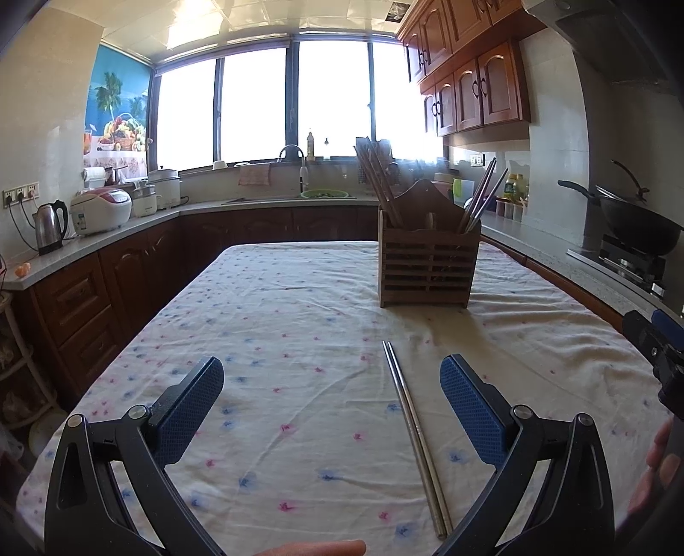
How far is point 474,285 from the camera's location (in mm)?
440

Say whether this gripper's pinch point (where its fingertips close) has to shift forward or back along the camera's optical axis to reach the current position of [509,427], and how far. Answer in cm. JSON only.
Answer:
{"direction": "back", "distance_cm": 7.4}

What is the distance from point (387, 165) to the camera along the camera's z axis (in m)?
1.647

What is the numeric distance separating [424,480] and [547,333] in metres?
0.296

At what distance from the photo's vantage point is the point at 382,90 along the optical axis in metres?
1.762

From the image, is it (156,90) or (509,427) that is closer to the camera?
(509,427)

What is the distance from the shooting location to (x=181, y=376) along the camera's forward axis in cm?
23.1

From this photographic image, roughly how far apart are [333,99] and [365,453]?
7.508 ft

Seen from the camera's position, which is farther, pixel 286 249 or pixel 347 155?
pixel 347 155

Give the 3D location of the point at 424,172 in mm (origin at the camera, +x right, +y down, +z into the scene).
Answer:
(716, -815, 1771)

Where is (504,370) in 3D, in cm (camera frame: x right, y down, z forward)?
(19.1, 9.8, 23.0)

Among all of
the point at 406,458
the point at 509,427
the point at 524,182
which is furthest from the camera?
the point at 524,182

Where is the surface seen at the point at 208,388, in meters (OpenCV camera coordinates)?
(-0.047, 0.042, 0.090)

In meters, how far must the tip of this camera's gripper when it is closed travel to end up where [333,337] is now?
0.181

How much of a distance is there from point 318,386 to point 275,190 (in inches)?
72.30

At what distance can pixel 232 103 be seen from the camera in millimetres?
1769

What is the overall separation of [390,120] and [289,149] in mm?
879

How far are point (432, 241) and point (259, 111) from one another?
212.7cm

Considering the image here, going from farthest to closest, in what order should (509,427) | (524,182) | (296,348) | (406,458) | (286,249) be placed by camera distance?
(524,182) → (286,249) → (296,348) → (406,458) → (509,427)

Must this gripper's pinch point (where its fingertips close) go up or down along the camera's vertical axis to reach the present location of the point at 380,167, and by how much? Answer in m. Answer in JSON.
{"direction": "up", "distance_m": 0.180}

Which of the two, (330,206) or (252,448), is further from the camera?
(330,206)

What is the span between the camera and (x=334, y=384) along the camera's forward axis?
23.5cm

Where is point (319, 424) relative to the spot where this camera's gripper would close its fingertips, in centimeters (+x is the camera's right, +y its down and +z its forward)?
(-0.8, 8.0, 5.9)

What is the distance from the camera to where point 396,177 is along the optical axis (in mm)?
1693

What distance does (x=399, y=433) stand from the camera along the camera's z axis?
0.177 meters

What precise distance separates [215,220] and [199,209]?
0.416ft

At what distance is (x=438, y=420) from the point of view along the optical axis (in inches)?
7.25
